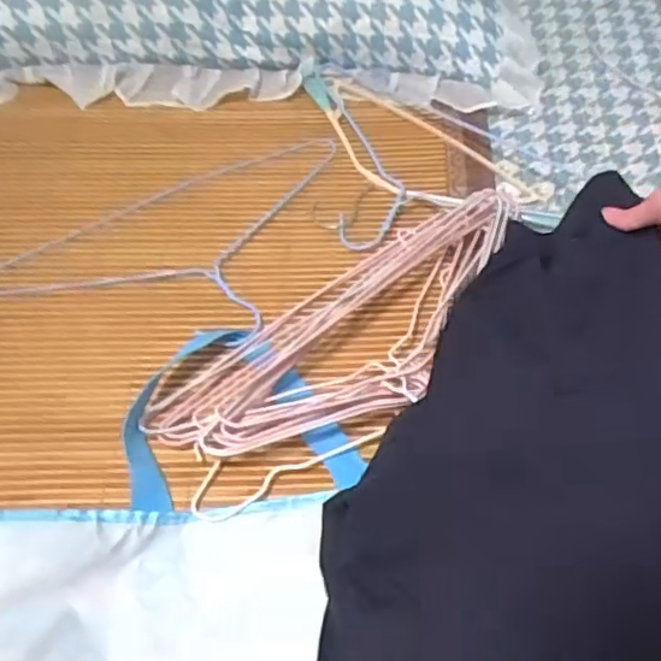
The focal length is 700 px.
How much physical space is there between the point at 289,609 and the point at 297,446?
0.468 ft

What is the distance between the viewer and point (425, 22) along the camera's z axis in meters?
0.871

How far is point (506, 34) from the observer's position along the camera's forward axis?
890 mm

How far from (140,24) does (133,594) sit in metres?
0.676

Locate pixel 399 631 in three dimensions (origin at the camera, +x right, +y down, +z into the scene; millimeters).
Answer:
(49, 211, 483)

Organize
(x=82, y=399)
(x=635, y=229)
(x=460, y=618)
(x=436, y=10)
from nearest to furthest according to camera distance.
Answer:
(x=460, y=618), (x=635, y=229), (x=82, y=399), (x=436, y=10)

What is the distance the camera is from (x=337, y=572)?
504mm

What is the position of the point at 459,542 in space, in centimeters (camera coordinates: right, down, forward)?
(9.6, 15.8, 51.1)

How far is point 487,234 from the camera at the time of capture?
2.352 feet

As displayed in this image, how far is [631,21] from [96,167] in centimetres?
74.9

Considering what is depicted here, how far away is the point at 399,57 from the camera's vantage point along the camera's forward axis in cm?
88.5

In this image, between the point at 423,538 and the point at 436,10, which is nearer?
the point at 423,538

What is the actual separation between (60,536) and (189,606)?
0.103 meters

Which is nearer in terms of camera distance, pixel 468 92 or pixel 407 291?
pixel 407 291

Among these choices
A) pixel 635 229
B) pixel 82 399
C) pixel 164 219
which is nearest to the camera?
pixel 635 229

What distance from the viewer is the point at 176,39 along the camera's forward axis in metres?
0.892

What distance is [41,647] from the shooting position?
478 millimetres

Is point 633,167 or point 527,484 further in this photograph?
point 633,167

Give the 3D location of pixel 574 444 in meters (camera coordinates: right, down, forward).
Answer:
(0.194, 0.091, 0.538)

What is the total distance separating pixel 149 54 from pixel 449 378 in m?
0.591

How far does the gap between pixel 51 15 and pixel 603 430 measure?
0.793 meters

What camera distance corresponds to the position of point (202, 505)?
1.890 feet

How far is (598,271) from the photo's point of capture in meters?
0.586
